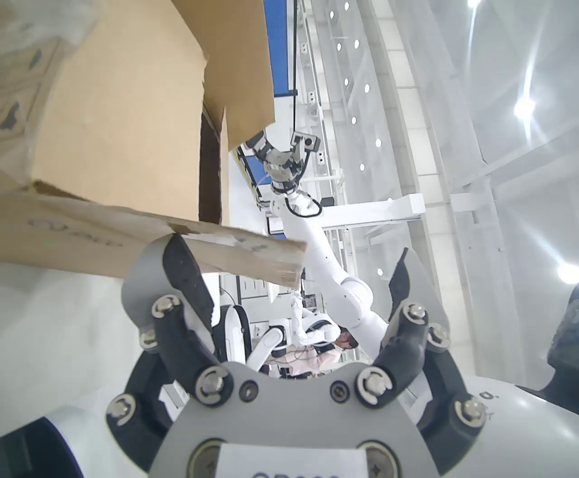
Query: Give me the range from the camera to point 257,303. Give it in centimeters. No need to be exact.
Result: Roughly 309 cm
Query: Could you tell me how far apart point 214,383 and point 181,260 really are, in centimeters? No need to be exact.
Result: Roughly 6 cm
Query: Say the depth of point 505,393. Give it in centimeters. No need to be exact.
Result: Roughly 28 cm
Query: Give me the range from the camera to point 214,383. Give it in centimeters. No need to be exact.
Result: Roughly 6 cm
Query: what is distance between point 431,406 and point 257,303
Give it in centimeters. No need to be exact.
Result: Roughly 321 cm
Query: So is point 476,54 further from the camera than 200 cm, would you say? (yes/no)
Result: Yes
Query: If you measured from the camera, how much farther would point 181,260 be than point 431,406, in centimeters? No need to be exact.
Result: Roughly 3 cm
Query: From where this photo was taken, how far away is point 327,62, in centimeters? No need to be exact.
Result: Roughly 647 cm
